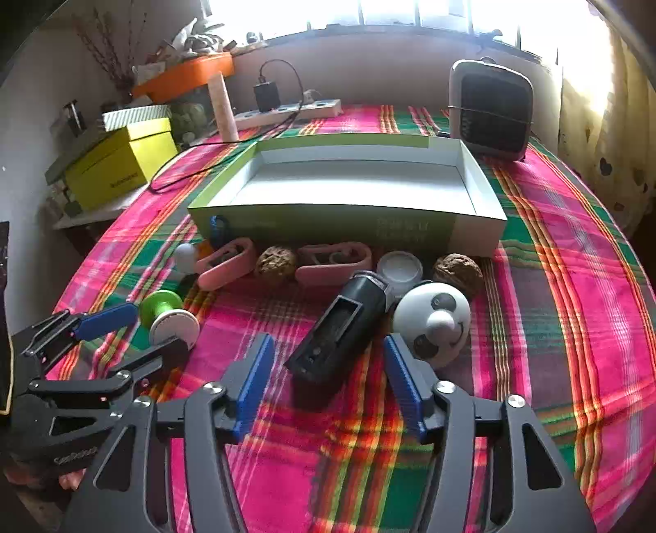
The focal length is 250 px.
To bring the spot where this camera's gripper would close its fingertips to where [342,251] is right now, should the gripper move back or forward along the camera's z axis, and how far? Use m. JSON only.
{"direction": "forward", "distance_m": 0.029}

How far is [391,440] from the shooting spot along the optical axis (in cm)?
9.6

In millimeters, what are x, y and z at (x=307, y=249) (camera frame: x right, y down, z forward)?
(-12, -16, 161)

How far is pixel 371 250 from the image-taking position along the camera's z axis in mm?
168

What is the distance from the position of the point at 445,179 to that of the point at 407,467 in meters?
0.245

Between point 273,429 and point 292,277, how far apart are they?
0.297 feet

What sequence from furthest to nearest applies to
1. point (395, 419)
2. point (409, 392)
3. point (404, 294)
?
point (404, 294) → point (395, 419) → point (409, 392)

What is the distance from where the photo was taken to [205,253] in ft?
0.580

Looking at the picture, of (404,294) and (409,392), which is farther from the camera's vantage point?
(404,294)

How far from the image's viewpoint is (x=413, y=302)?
0.121 m

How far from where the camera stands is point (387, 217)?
0.492 ft

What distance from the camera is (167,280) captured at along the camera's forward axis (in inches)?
7.34

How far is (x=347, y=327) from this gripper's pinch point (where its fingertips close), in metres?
0.020

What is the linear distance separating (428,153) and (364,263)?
0.180m

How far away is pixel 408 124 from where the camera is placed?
0.360m

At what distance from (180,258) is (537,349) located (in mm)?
257

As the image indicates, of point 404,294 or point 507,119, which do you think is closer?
point 404,294

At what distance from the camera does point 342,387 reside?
0.117 m

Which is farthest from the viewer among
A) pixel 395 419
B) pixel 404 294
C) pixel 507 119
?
pixel 507 119

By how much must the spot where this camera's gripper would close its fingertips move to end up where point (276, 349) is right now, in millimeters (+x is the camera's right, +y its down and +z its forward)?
(-29, 5, 7)

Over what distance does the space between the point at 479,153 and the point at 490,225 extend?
0.693 ft

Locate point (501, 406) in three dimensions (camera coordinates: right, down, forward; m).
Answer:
(0.060, 0.045, 0.062)

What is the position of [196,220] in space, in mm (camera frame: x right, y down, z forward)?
(-110, -46, 191)

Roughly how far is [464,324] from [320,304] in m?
0.083

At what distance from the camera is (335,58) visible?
0.460 m

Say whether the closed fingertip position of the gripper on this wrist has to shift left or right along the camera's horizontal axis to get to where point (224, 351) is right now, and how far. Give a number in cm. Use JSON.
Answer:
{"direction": "left", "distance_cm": 6.2}
